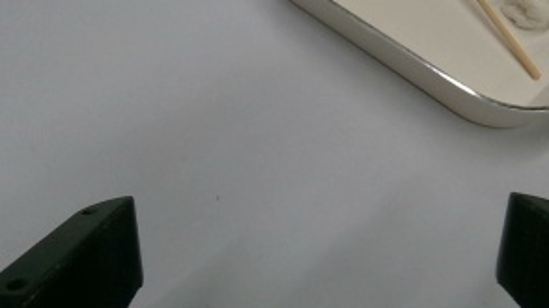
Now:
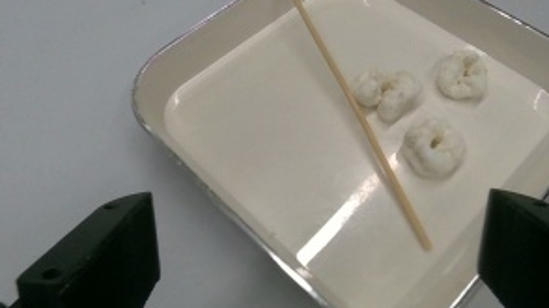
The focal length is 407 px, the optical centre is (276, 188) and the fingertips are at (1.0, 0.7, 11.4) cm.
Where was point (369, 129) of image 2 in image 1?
out of view
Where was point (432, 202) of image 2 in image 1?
[534, 46]
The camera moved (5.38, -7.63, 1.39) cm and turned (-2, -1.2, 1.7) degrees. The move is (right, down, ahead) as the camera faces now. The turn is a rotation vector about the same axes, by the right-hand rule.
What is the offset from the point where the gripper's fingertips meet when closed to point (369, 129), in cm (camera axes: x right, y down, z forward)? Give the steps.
Same point in image 1: out of view, so can't triangulate
Depth ≈ 17.1 cm
Right of the camera = (x − centre x) × depth / focal length = (369 − 276) × 17.1 / 407 = 3.9 cm
Down from the camera = (y − centre y) × depth / focal length = (129 − 188) × 17.1 / 407 = -2.5 cm
Offset = (right, down, depth) − fingertips = (3.9, -2.5, 17.1) − (1.0, 0.7, 11.4) = (2.9, -3.2, 5.7) cm
If I closed now, would that point be between the fingertips? no
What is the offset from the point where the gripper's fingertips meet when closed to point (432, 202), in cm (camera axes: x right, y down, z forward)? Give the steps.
Same point in image 1: (534, 46)
Lens distortion: small
Without the rotation = (534, 46) rotated by (2, 1.2, -1.7) degrees = (545, 20)
Shift in y = 20 − 202 = -182 px
Pixels from centre = 20 − 188 = -168 px
Depth = (focal length × move down − pixels from centre × move ahead) / shift = (407 × (-7.63) − (-168) × 1.39) / (-182) = (-3105.41 − (-233.52)) / (-182) = -2871.89 / (-182) = 15.8 cm
Right of the camera = (x − centre x) × depth / focal length = (432 − 276) × 15.8 / 407 = 6.1 cm
Down from the camera = (y − centre y) × depth / focal length = (202 − 188) × 15.8 / 407 = 0.5 cm
Offset = (right, down, depth) − fingertips = (6.1, 0.5, 15.8) − (1.0, 0.7, 11.4) = (5.1, -0.2, 4.4) cm
If I closed now, would that point be between the fingertips? no
